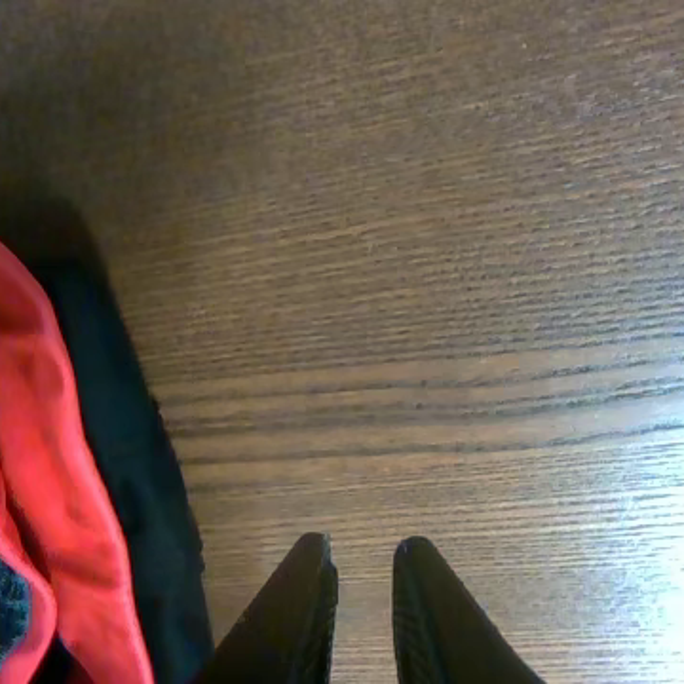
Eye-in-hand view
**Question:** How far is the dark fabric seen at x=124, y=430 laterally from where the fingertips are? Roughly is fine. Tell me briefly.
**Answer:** Around 7 cm left.

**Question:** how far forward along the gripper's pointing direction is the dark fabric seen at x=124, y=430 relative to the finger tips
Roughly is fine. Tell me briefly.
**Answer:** 9 cm forward.

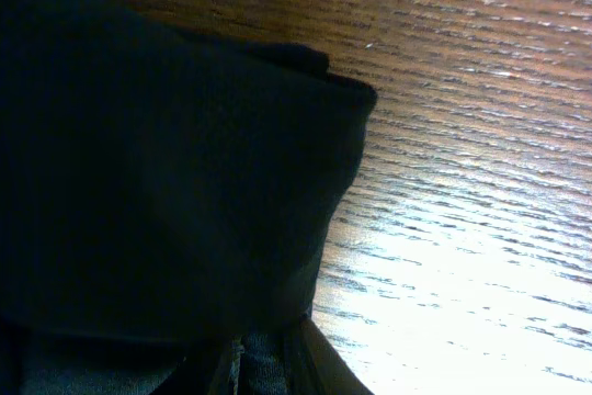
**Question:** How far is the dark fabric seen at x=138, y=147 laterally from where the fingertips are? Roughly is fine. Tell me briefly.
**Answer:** Around 3 cm left.

